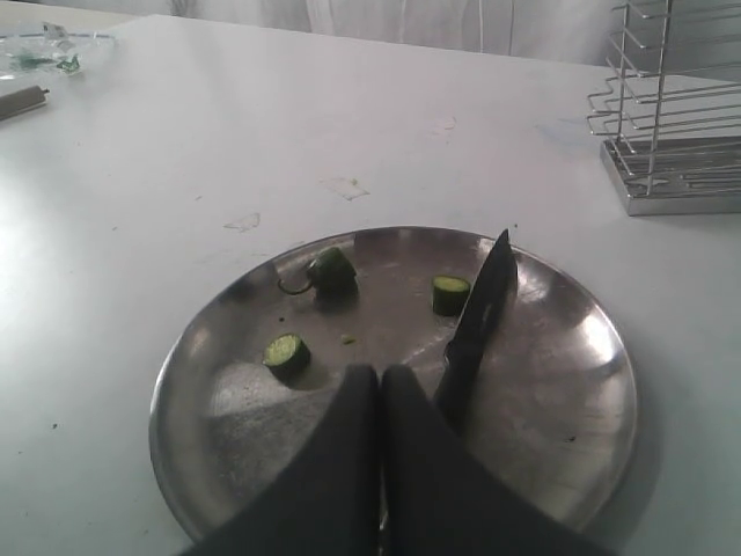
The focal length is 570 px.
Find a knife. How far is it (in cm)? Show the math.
Pixel: (477, 315)
Opposite edges: (459, 322), (494, 335)
Size in the image = √((494 - 459)² + (335 - 322)²) = 37 px
True size ≈ 2.5 cm
Distance from the camera = focal length · true size / size in the image = 570 · 2.5 / 37 = 38.5 cm
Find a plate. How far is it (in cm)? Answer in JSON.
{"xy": [573, 388], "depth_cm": 32.0}
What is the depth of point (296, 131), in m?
0.69
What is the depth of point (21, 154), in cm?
68.3
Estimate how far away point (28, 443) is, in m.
0.32
